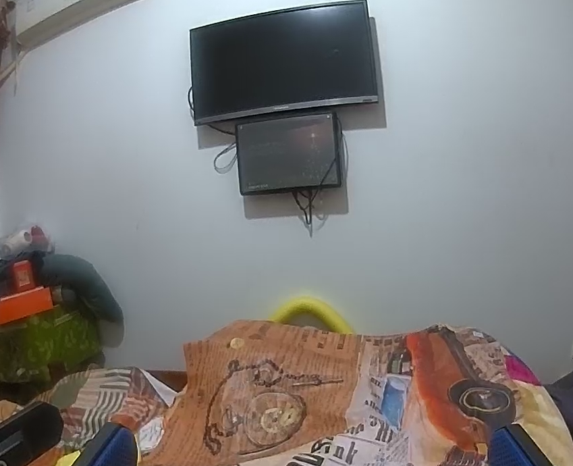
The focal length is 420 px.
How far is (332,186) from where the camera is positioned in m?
1.578

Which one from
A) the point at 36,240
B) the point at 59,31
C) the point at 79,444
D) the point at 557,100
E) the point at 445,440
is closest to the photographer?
the point at 445,440

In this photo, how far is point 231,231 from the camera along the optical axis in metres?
1.731

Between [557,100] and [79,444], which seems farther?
[557,100]

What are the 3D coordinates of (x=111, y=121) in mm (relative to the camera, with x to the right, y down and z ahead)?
(-823, -553, 1814)

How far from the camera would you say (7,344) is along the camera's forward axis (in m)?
1.502

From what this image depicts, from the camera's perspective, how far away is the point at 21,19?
1747mm

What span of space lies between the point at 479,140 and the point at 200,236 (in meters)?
1.203

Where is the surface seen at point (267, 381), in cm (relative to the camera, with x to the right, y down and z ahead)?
(-4.1, 30.5, 82.6)

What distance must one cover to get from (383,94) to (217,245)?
91.5 cm

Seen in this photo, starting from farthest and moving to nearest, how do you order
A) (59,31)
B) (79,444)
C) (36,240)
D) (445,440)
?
1. (59,31)
2. (36,240)
3. (79,444)
4. (445,440)

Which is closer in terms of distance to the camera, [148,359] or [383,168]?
[383,168]

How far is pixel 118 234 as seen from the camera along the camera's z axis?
1.850 m

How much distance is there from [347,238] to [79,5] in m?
1.761

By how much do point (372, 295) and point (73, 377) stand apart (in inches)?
46.28

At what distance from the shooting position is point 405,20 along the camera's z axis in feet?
4.891

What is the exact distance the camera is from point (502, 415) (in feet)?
2.200

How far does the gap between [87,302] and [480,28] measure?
2.065 m

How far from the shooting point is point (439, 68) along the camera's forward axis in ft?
4.868

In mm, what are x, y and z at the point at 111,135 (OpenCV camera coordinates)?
(-821, -487, 1819)

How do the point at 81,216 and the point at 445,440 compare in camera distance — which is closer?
the point at 445,440

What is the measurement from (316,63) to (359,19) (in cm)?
25.1

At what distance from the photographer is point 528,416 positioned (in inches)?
25.66
